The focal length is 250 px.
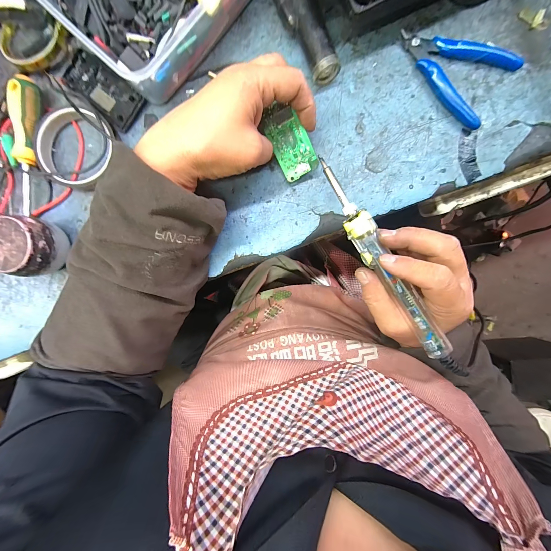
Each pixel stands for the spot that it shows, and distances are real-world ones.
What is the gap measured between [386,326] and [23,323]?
424mm

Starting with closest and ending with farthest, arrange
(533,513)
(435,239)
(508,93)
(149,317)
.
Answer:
(533,513) → (435,239) → (149,317) → (508,93)

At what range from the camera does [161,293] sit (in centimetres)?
23.5

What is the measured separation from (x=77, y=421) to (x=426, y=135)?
16.88 inches

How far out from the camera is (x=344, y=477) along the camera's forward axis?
6.64 inches

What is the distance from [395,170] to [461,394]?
9.11 inches

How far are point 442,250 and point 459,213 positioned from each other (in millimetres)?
1087

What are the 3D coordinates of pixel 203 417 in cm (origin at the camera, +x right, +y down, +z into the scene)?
(-5.8, 11.6, 20.5)

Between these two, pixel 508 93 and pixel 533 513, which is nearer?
pixel 533 513

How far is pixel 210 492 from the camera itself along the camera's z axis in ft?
0.513

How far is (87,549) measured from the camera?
14.7 cm

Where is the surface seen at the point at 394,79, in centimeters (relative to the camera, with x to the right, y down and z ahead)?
(13.0, -21.3, 27.4)

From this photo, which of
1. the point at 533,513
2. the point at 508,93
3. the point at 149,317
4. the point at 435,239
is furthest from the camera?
the point at 508,93

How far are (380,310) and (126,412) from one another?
0.251m

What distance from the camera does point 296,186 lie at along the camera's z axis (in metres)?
0.283

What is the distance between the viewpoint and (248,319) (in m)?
0.340

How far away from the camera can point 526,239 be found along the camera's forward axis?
1.114 meters

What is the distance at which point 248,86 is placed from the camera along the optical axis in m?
0.195

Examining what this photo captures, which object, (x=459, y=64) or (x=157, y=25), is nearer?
(x=157, y=25)

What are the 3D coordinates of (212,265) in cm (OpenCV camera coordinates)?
(-7.2, -1.2, 29.0)

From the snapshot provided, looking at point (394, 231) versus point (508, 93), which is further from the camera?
point (508, 93)

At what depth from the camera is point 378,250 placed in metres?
0.235

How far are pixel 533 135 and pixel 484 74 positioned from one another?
0.273 ft
